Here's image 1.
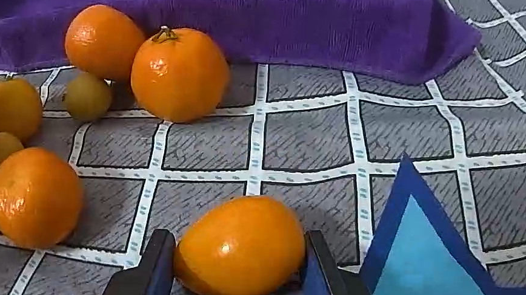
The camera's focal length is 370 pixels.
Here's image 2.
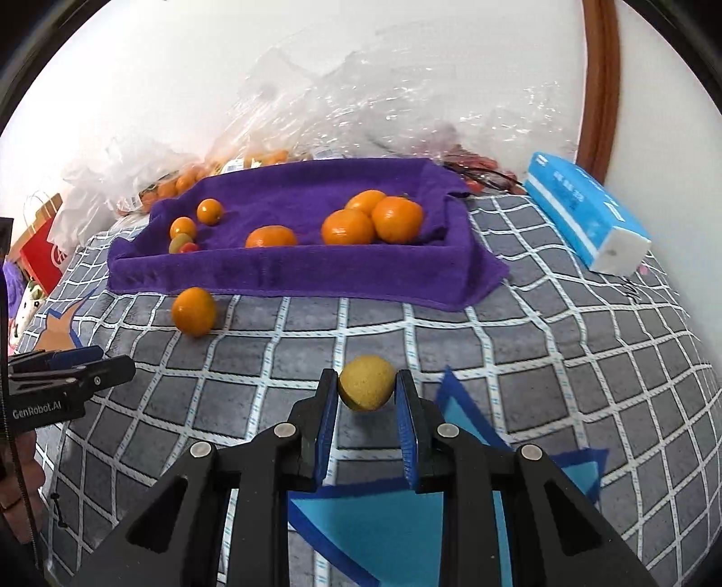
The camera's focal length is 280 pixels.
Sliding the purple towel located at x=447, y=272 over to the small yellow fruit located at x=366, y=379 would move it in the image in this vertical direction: down.
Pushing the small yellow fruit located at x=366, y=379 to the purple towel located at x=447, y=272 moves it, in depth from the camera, farther
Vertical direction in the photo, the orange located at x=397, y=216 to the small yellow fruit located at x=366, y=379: down.
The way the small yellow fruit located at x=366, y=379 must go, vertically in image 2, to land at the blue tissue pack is up.
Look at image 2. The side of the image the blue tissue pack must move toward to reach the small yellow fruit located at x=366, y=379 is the left.
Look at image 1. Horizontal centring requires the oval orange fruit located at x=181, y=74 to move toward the right.
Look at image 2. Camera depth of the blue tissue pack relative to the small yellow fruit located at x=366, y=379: farther.
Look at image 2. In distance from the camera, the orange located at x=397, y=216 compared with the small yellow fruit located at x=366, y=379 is farther.
